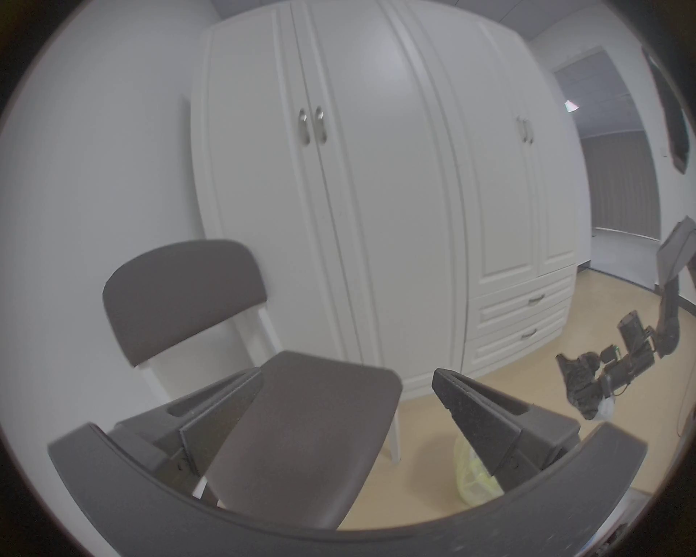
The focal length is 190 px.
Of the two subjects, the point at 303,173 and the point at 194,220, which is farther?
the point at 194,220

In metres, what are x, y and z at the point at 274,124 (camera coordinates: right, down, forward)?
(-0.207, -0.439, 0.419)

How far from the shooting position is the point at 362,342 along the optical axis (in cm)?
60.8

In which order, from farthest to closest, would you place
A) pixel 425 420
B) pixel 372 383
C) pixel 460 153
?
pixel 425 420 > pixel 460 153 > pixel 372 383

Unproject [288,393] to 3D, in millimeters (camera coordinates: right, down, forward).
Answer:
(-129, 251, 362)

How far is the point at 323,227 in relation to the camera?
50.3 centimetres

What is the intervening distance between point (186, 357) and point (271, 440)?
20.20 inches

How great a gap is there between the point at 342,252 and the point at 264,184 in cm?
29.2

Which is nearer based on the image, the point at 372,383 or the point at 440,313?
the point at 372,383

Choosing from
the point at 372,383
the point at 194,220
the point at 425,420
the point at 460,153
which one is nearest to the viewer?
the point at 372,383

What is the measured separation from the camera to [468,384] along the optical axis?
2.58 inches

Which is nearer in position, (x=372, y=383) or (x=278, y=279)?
(x=372, y=383)

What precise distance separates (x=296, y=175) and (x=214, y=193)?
259 mm

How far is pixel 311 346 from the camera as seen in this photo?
23.71 inches

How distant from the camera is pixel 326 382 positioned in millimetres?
381

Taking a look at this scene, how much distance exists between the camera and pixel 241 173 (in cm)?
45.1

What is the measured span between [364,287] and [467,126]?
0.625 metres

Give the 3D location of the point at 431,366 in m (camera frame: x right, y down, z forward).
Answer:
(0.331, 0.342, 0.658)

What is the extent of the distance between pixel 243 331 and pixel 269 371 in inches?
8.39

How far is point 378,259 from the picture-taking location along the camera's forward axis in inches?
21.01

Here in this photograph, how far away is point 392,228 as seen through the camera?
1.678ft

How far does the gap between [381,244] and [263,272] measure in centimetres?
35.3

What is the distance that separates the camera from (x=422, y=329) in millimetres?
606
